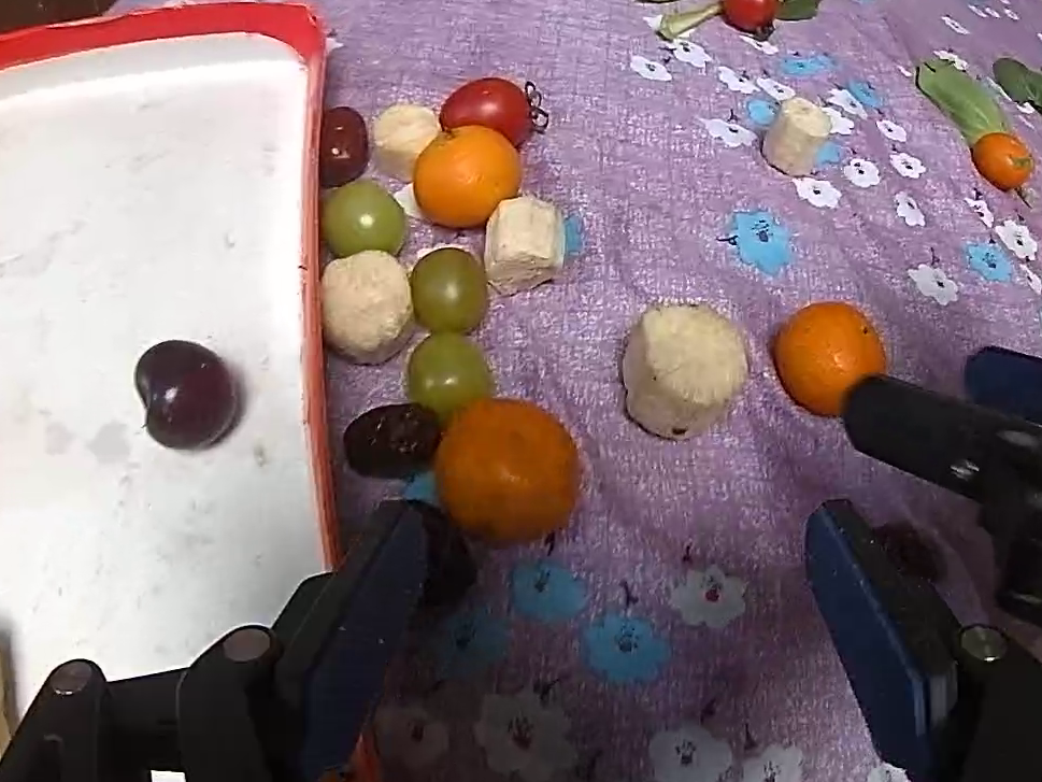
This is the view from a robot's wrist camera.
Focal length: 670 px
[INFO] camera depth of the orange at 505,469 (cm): 14.9
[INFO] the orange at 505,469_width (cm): 3.6
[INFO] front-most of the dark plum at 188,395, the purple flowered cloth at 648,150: dark plum
